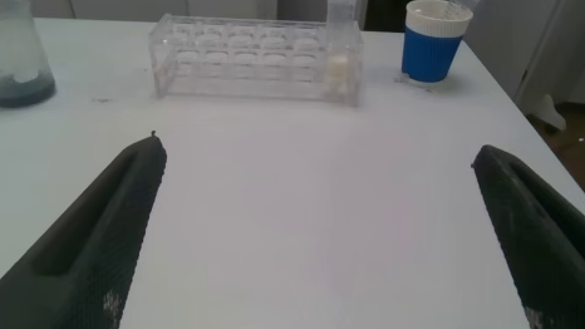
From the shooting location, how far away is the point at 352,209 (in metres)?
0.348

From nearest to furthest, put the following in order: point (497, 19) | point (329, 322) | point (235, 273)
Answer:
1. point (329, 322)
2. point (235, 273)
3. point (497, 19)

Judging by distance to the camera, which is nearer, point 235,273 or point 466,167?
point 235,273

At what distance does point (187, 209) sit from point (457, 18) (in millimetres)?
381

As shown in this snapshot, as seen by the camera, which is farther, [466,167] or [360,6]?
[360,6]

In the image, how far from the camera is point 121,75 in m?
0.520

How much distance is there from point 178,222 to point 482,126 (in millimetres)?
344

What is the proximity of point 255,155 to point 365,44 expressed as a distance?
0.324 meters

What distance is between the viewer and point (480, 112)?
1.580 feet

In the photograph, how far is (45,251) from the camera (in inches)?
3.10

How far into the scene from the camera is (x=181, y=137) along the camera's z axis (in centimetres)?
42.0

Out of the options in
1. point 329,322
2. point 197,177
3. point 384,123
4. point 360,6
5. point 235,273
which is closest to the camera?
point 329,322

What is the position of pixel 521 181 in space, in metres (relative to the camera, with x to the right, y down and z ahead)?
(0.058, 0.004, 0.104)

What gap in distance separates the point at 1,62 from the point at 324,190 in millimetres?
359

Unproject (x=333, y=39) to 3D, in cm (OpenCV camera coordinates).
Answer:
(4.4, -13.6, 44.8)

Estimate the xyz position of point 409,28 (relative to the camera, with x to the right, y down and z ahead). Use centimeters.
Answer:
(14.1, -16.4, 49.5)

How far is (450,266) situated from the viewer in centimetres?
30.5

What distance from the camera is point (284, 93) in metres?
0.482

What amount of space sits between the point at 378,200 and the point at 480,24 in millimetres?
1407

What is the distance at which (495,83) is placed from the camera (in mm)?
541

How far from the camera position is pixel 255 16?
112.0 centimetres

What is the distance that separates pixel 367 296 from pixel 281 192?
120 millimetres

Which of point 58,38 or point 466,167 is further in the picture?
point 58,38
